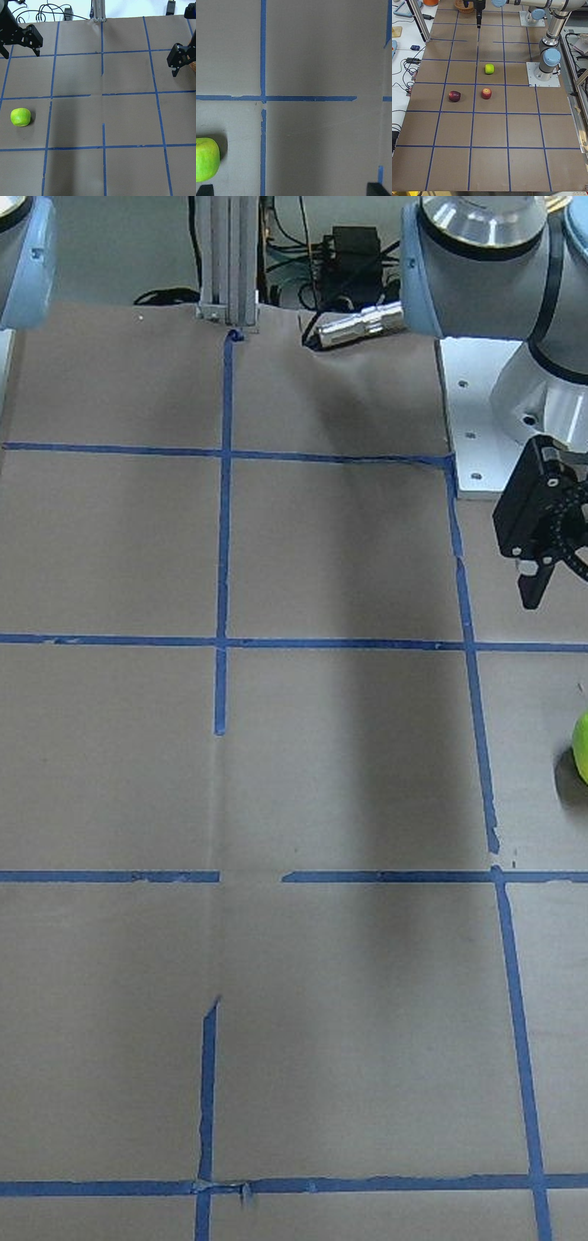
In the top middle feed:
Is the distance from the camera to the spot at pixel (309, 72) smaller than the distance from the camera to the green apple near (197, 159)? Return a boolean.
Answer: false
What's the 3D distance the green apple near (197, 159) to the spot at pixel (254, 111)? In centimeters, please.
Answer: Approximately 13.8 cm.
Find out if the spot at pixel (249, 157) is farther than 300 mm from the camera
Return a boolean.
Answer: true
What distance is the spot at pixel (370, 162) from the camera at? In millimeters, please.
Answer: Roughly 522 mm.
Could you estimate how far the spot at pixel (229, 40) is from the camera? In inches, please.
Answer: 18.5 in from the camera.
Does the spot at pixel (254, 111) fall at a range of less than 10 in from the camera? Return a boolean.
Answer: false
